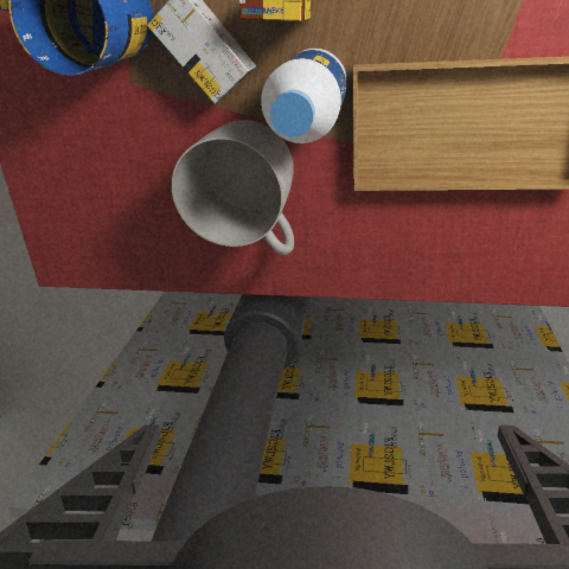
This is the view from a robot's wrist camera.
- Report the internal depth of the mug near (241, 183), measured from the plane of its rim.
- 8.1 centimetres
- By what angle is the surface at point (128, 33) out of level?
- 89°
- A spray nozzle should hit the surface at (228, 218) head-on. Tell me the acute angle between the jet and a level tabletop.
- 3°
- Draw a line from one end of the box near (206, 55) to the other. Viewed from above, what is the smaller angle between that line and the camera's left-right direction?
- 48°
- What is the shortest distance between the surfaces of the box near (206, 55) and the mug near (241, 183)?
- 2.1 centimetres
